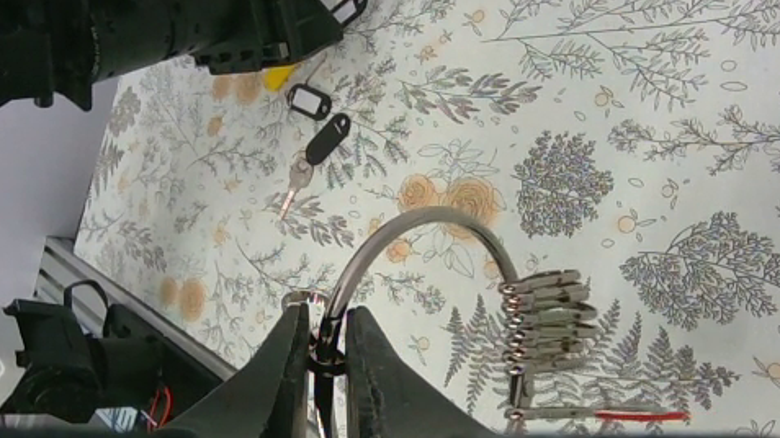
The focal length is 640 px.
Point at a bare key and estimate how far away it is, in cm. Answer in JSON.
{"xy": [300, 170], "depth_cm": 50.9}
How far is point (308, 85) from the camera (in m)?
0.515
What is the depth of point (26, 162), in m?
0.761
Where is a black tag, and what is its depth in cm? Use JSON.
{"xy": [332, 134], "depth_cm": 48.7}
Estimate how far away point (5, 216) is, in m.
0.762
